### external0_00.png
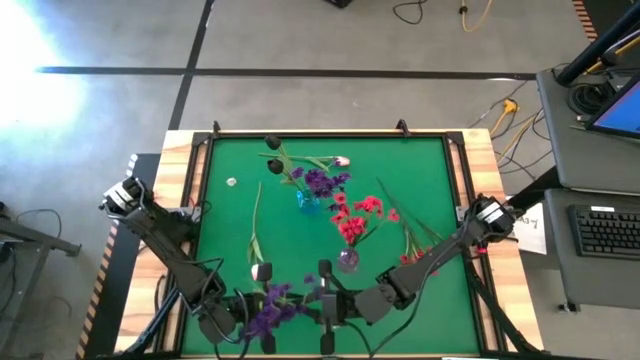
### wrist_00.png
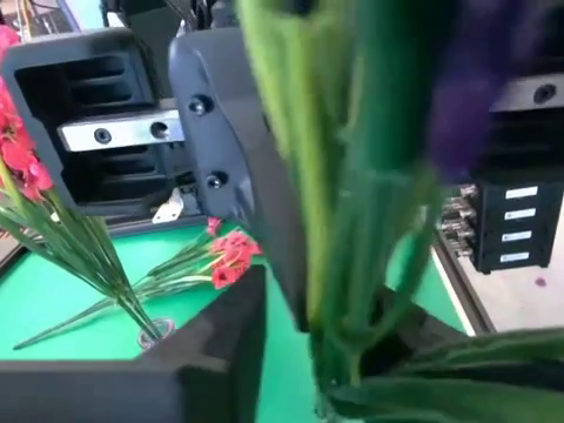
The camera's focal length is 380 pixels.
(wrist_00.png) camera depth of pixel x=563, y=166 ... 12.4 cm
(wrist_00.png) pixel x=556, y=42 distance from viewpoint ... 11.4 cm
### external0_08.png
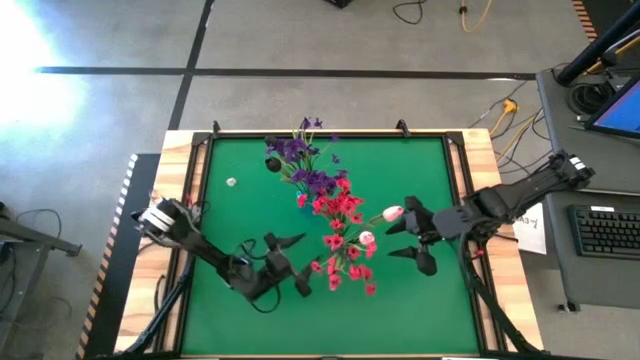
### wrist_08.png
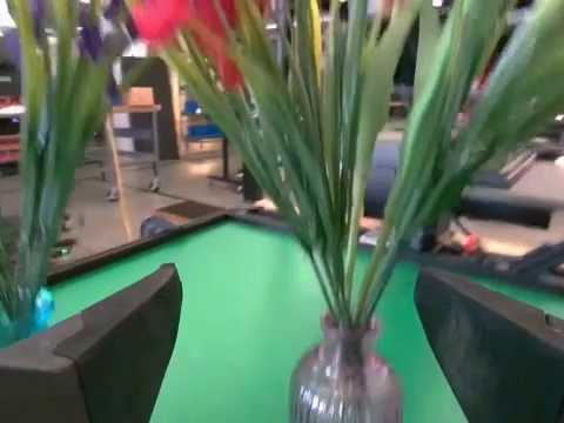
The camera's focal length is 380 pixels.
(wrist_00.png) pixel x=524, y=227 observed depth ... 62.4 cm
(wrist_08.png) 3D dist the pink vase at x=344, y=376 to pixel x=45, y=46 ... 20.2 cm
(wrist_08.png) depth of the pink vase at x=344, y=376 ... 18.4 cm
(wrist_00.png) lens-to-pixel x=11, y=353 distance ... 48.2 cm
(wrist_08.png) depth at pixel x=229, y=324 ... 41.0 cm
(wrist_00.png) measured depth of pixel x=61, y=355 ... 46.2 cm
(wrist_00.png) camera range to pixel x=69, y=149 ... 12.8 cm
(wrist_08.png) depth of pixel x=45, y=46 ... 15.8 cm
